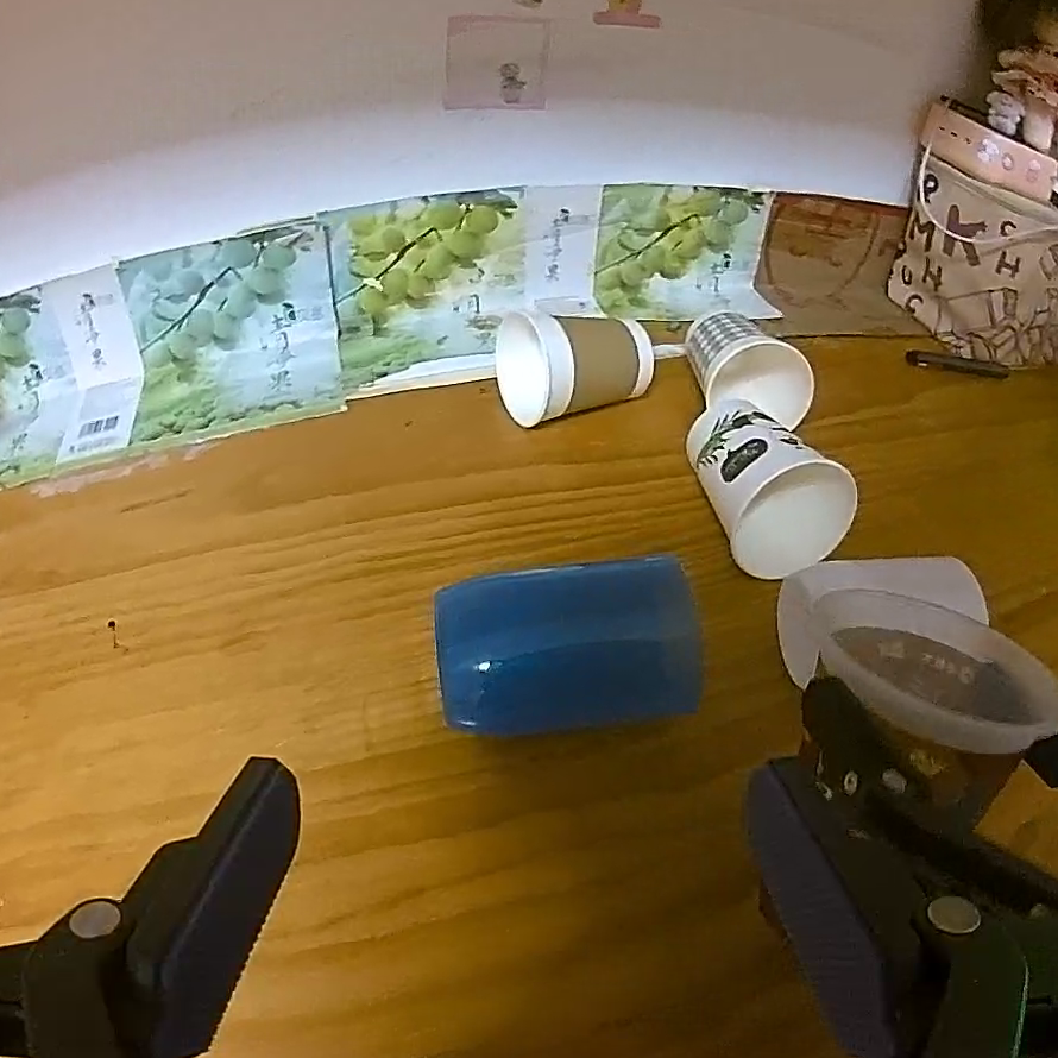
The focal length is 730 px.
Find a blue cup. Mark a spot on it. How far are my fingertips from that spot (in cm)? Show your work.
Where the fingertips would meet: pixel (514, 768), depth ≈ 13.1 cm
Blue cup: pixel (566, 643), depth ≈ 26.9 cm
Forward = object depth - fingertip depth = 26.9 - 13.1 = 13.8 cm
Right of the fingertips ≈ 1.9 cm
Down from the fingertips ≈ -1.0 cm
Total distance = √(forward² + right² + down²) = √(13.8² + 1.9² + (-1.0)²) = 14.0 cm
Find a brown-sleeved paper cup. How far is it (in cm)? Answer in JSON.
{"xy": [572, 367], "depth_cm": 40.9}
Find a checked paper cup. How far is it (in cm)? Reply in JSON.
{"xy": [744, 361], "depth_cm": 40.7}
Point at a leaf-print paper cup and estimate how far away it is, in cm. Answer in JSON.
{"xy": [768, 486], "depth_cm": 32.8}
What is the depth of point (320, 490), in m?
0.405
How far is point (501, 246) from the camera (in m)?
0.514
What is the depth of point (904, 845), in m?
0.136
